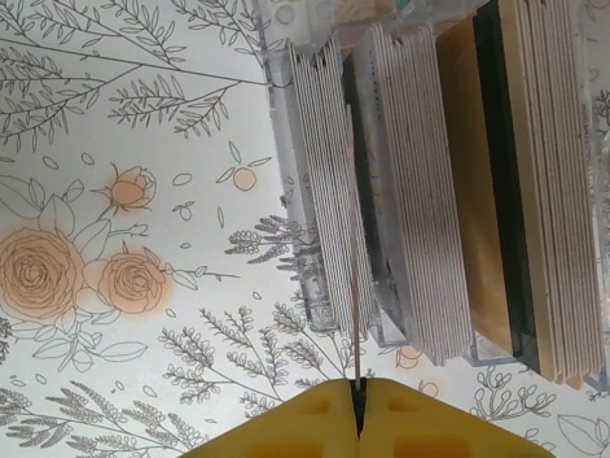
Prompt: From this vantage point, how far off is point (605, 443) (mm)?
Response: 211

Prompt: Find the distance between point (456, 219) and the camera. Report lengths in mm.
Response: 126

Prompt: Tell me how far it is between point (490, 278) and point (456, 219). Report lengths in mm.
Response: 17

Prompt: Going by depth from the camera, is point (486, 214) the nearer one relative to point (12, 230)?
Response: Yes.

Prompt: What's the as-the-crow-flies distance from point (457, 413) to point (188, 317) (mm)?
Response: 163

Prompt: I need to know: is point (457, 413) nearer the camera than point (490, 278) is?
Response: Yes.

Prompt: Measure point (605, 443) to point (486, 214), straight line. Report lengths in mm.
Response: 157

